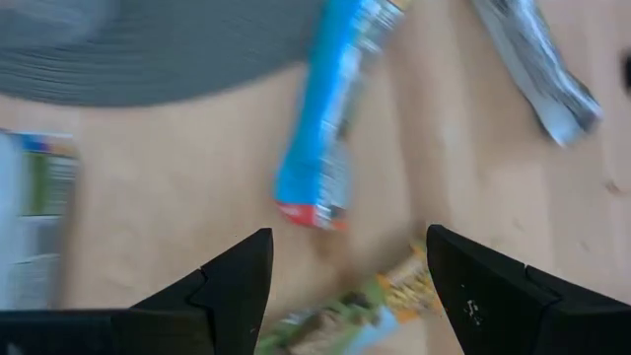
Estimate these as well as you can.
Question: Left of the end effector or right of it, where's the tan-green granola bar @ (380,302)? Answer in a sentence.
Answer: To line up with the tan-green granola bar @ (380,302), the gripper must shift right.

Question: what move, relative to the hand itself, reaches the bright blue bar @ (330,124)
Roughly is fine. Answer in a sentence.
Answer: In the tool frame, the bright blue bar @ (330,124) is offset from the fingertips by 0 inches to the left, 1 inch up and 2 inches forward.

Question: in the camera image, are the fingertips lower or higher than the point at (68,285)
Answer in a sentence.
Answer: In the camera image, the fingertips appear higher than the point at (68,285).

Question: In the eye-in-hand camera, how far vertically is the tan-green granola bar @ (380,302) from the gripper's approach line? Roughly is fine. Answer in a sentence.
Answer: The gripper-frame vertical offset from the gripper line to the tan-green granola bar @ (380,302) comes out to 2 inches down.

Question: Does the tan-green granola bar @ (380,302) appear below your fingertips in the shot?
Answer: Yes.

